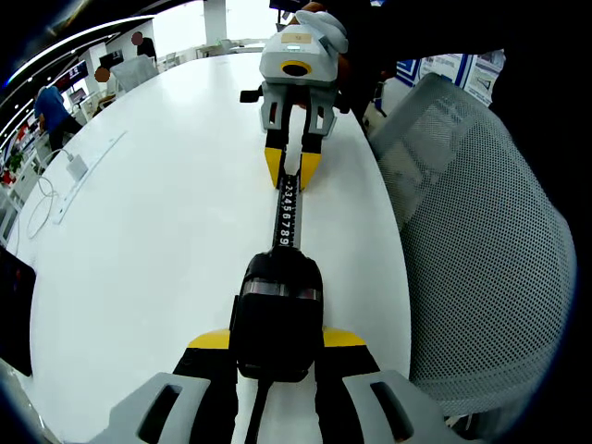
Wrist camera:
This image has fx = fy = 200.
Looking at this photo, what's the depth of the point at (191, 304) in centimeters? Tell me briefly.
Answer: 16.1cm or so.
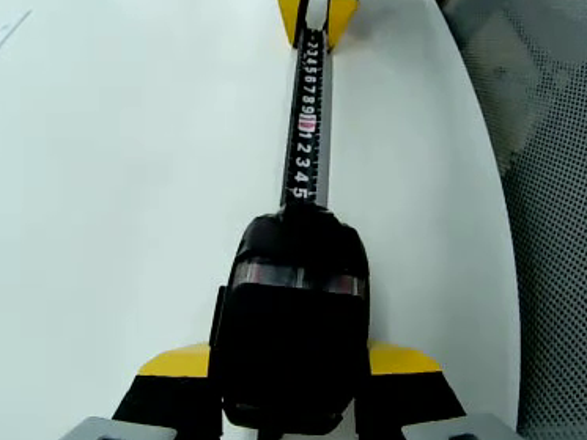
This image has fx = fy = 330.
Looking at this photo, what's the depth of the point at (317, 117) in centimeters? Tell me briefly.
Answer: 21.8cm or so.
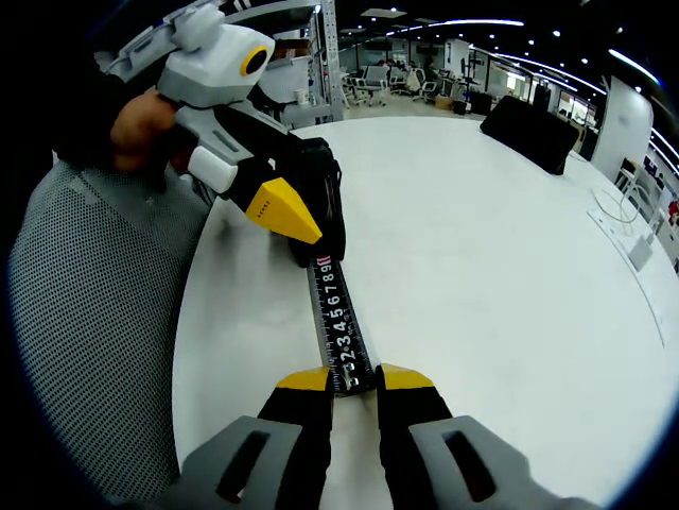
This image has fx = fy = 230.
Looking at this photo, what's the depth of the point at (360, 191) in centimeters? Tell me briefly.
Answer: 24.7cm or so.
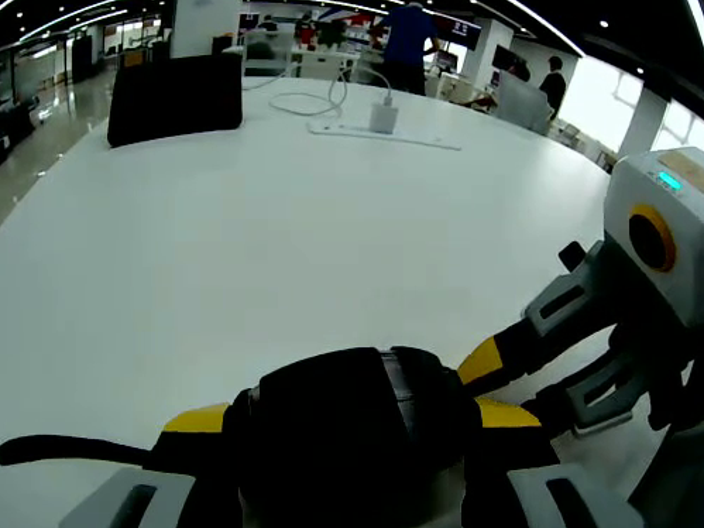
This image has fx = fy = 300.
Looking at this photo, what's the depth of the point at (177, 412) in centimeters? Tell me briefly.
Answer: 12.7cm or so.
